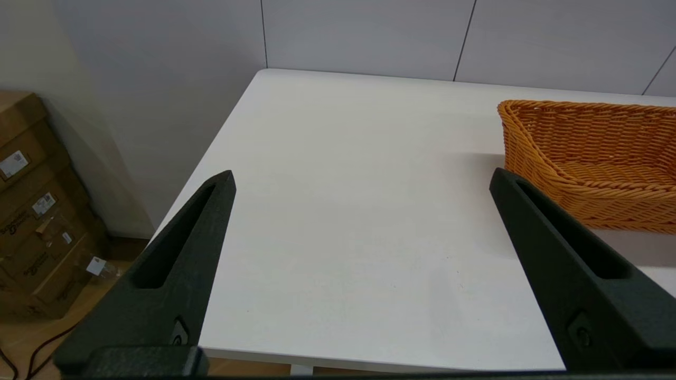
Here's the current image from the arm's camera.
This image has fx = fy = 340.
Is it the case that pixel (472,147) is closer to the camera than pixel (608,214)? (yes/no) no
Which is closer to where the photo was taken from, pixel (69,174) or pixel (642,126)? pixel (642,126)
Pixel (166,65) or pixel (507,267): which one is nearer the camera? pixel (507,267)
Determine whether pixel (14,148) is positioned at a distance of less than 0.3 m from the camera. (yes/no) no
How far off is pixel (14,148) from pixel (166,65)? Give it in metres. 0.409
